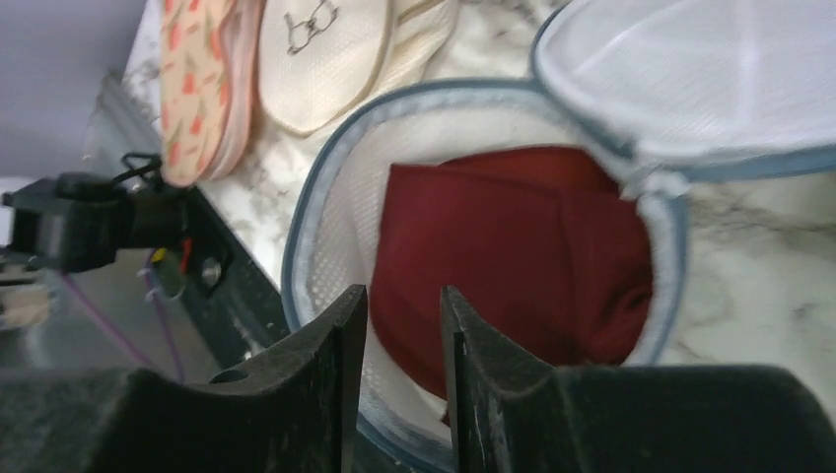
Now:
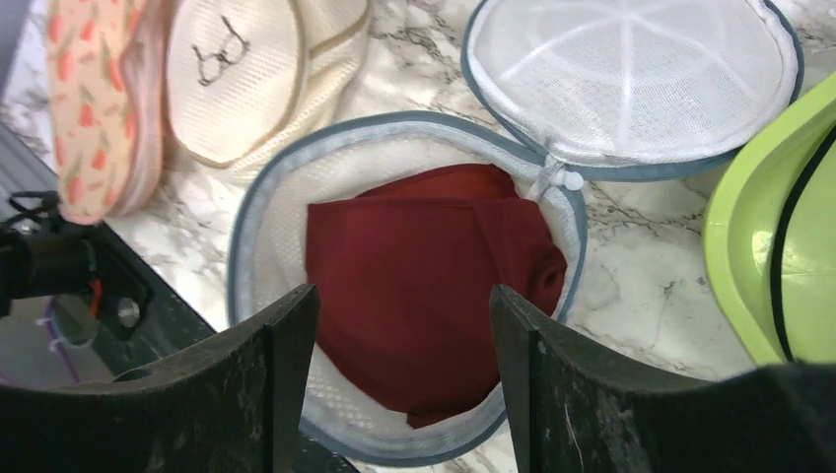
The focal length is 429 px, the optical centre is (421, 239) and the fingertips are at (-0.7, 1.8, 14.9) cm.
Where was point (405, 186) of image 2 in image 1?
[490, 161]
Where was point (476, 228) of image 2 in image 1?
[559, 222]
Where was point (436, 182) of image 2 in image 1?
[524, 162]
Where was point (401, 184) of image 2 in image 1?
[487, 158]
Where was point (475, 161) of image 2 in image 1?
[568, 144]
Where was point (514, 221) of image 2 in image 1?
[602, 222]
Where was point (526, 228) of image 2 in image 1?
[616, 233]
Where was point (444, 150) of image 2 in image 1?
[533, 127]
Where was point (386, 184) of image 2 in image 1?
[472, 155]
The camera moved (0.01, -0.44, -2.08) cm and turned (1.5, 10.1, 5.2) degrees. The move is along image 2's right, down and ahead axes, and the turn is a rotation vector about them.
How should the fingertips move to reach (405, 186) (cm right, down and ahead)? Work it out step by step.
In image 1: (490, 161)
Lens distortion: small
Corrected for the turn = (490, 161) rotated by (-1.5, -10.1, -5.2) degrees = (407, 171)
Shift in y = 171 − 186 = -15 px
Pixels from centre = 171 − 239 = -68 px
Depth = (focal length × move down − pixels from centre × move ahead) / shift = (429 × (-0.44) − (-68) × (-2.08)) / (-15) = (-188.76 − 141.44) / (-15) = -330.2 / (-15) = 22.0 cm
Right of the camera = (x − centre x) × depth / focal length = (405 − 421) × 22.0 / 429 = -0.8 cm
Down from the camera = (y − centre y) × depth / focal length = (186 − 239) × 22.0 / 429 = -2.7 cm
Offset = (right, down, depth) − fingertips = (-0.8, -2.7, 22.0) − (-0.7, 1.8, 14.9) = (-0.1, -4.5, 7.1) cm
Would closing now pinch that exact spot? no
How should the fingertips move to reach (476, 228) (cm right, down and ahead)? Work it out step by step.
In image 1: (559, 222)
Lens distortion: small
Corrected for the turn = (559, 222) rotated by (-1.5, -10.1, -5.2) degrees = (478, 225)
Shift in y = 225 − 228 = -3 px, too small to triangulate
Depth ≈ 20.4 cm
Right of the camera = (x − centre x) × depth / focal length = (476 − 421) × 20.4 / 429 = 2.6 cm
Down from the camera = (y − centre y) × depth / focal length = (228 − 239) × 20.4 / 429 = -0.5 cm
Offset = (right, down, depth) − fingertips = (2.6, -0.5, 20.4) − (-0.7, 1.8, 14.9) = (3.3, -2.3, 5.5) cm
Would closing now pinch that exact spot? no
